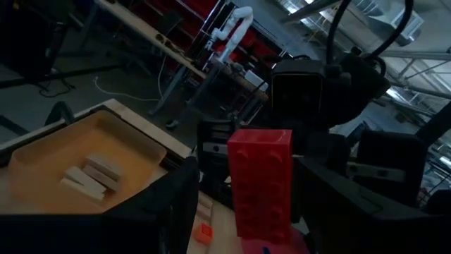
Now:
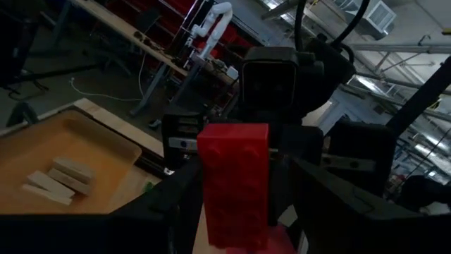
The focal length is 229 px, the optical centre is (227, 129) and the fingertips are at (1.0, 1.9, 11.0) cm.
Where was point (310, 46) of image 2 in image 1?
[344, 61]
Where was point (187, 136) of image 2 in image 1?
[219, 141]
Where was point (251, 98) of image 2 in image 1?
[280, 107]
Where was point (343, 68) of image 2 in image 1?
[377, 83]
